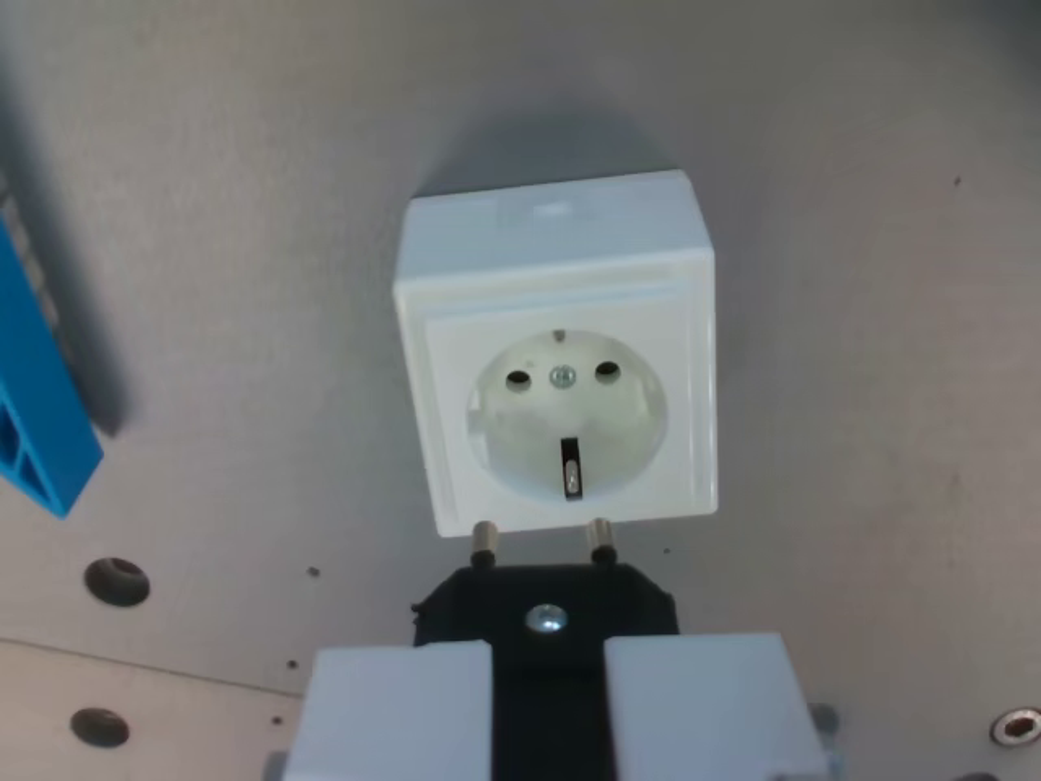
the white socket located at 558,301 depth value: 7.3 in
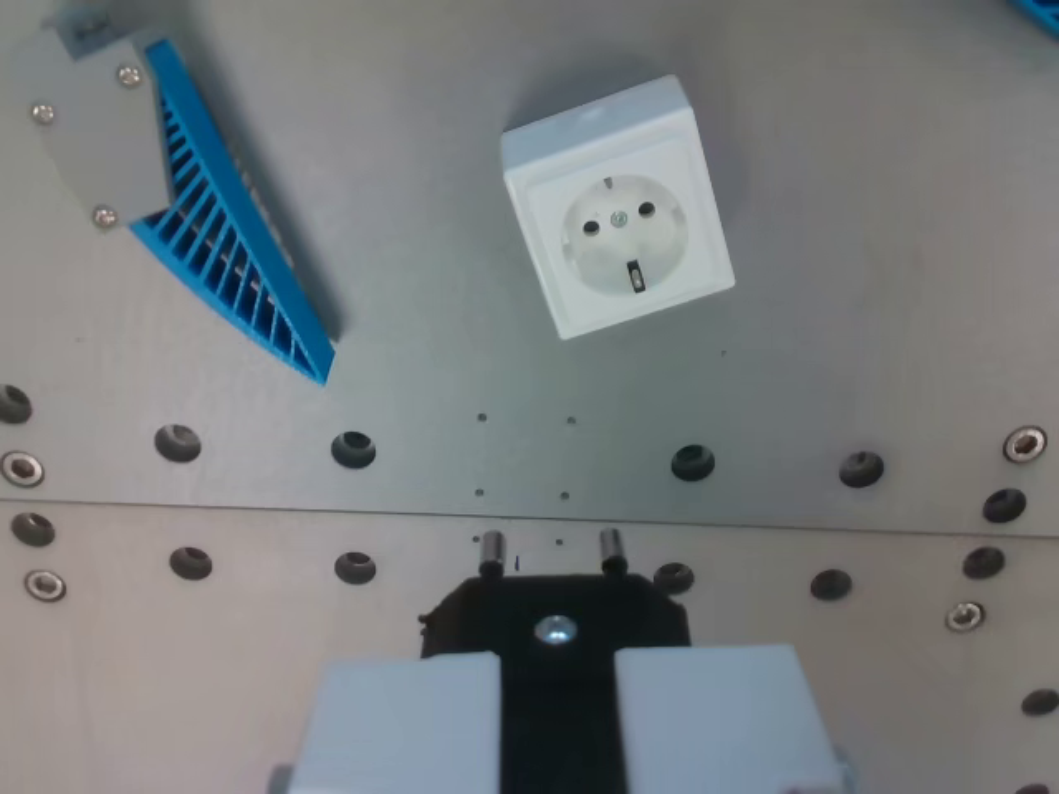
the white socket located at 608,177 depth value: 12.1 in
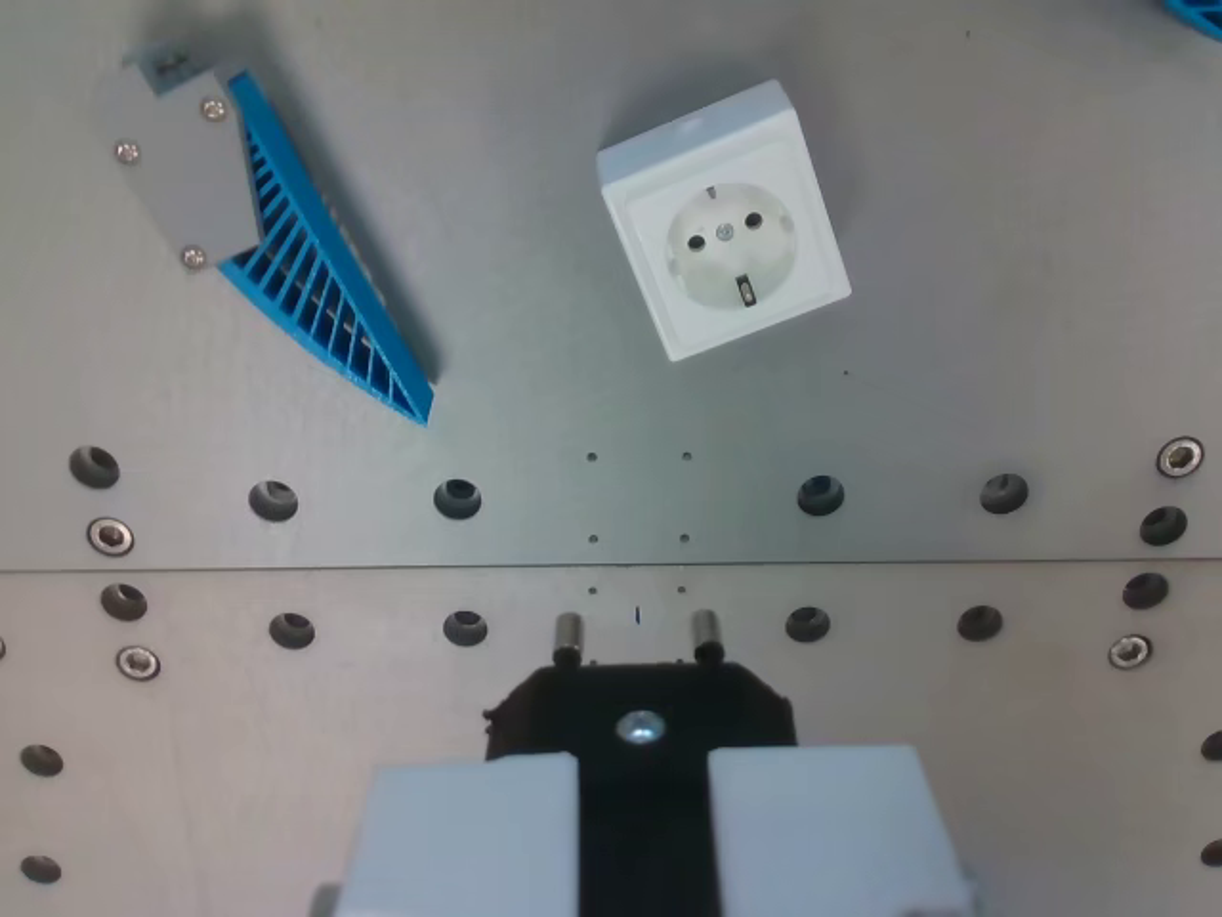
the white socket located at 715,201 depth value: 14.0 in
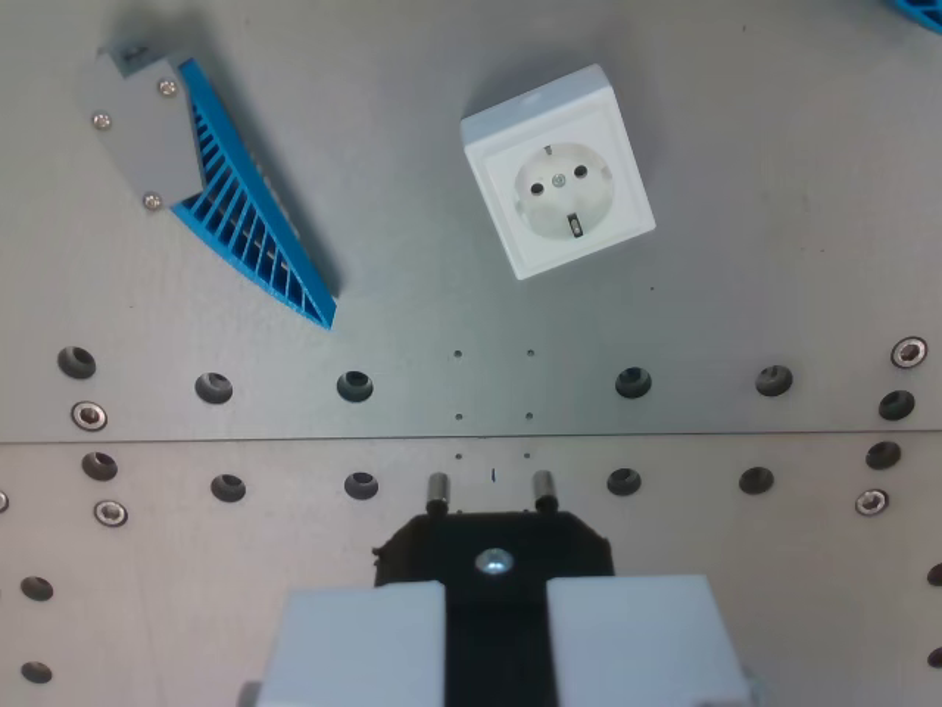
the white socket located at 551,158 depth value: 14.1 in
